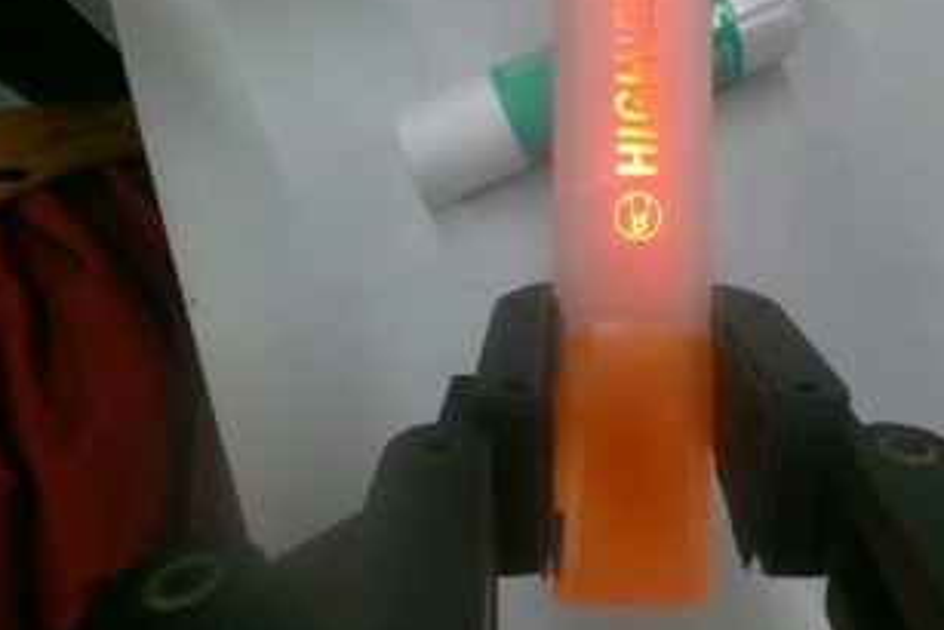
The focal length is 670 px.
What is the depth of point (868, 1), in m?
0.170
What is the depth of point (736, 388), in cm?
7.7
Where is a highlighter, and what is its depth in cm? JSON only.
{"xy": [631, 19], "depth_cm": 8.3}
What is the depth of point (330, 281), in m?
0.184
